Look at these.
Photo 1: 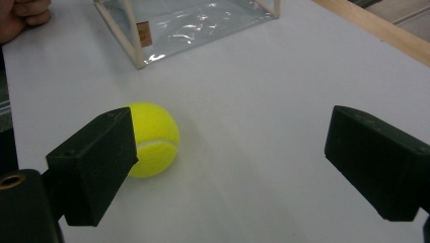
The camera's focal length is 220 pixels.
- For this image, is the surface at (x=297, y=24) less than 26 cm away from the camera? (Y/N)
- N
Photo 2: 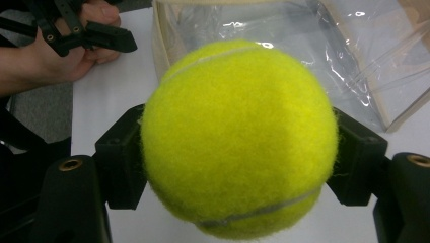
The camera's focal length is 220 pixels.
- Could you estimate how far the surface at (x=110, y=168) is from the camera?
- 7.2 cm
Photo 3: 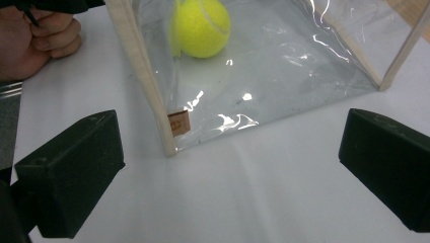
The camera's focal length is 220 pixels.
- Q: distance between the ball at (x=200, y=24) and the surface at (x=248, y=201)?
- 18.2 cm
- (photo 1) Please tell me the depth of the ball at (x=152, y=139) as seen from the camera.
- 17.5 cm
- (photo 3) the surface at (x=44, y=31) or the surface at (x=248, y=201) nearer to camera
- The surface at (x=248, y=201)
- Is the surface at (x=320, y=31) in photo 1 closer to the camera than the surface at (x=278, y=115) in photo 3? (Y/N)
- N
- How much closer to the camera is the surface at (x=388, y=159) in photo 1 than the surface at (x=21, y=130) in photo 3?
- 17.5 cm
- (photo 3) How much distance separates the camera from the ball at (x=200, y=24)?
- 23.1 cm
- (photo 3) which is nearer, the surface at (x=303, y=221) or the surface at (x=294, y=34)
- The surface at (x=303, y=221)
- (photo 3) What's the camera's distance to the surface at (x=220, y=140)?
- 22.4 cm
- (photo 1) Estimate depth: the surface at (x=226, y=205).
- 19.8 cm
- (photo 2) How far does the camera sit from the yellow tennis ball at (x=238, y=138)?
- 6.1 cm
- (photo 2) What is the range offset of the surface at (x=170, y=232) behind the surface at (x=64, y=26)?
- 3.8 cm
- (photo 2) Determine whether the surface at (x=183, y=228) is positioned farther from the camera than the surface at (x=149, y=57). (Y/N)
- N
